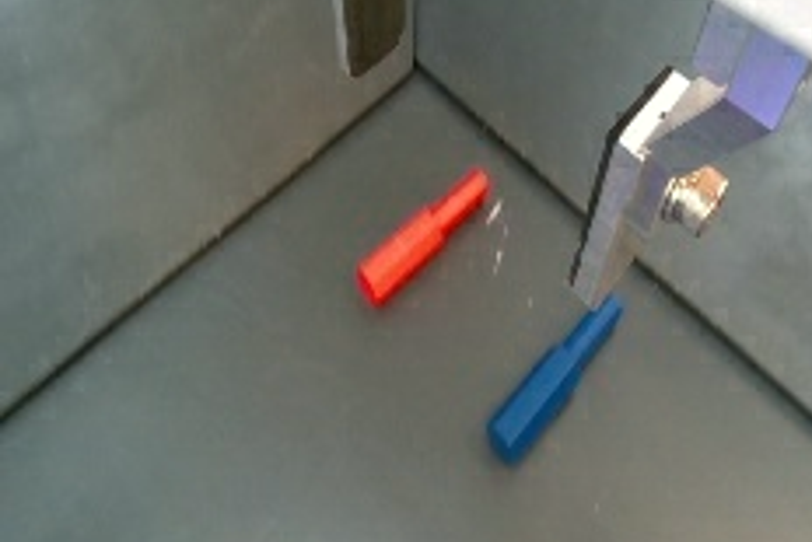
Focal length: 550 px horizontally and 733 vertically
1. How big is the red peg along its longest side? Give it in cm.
10.2 centimetres
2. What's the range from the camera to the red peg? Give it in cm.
34.8 centimetres
